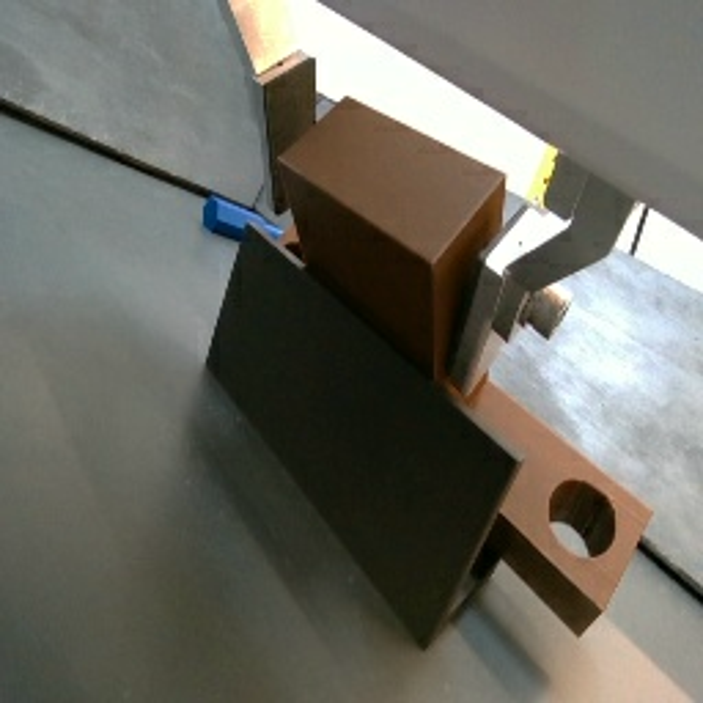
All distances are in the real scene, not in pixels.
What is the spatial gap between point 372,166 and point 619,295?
0.349m

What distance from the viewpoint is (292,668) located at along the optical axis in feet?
0.312

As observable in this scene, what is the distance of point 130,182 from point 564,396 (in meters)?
0.375

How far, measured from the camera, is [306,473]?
147 mm

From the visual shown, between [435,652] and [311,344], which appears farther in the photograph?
[311,344]

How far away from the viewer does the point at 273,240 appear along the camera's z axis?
163 mm

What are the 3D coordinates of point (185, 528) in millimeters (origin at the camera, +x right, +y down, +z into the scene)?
(-41, 34, 110)

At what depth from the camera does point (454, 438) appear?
0.116m

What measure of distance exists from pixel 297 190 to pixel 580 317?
0.326 meters

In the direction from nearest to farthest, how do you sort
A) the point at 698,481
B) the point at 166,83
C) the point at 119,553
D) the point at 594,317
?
1. the point at 119,553
2. the point at 698,481
3. the point at 594,317
4. the point at 166,83

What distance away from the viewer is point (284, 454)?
153 millimetres

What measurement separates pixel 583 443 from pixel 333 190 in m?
0.279

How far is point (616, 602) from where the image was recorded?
0.203 meters

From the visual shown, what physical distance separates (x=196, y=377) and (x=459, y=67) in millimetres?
134

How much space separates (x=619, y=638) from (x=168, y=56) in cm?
50.2

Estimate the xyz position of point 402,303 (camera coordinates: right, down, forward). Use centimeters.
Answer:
(1.6, -1.0, 11.7)

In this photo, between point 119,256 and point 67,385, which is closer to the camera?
point 67,385

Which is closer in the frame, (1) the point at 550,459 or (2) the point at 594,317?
(1) the point at 550,459

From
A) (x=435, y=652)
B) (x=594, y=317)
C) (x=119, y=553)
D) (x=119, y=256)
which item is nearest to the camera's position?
(x=119, y=553)

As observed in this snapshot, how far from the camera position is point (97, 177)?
1.042ft

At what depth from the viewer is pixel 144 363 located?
0.159 m

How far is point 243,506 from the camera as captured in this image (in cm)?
12.7

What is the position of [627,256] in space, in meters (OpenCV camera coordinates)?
(0.266, -0.069, 0.399)
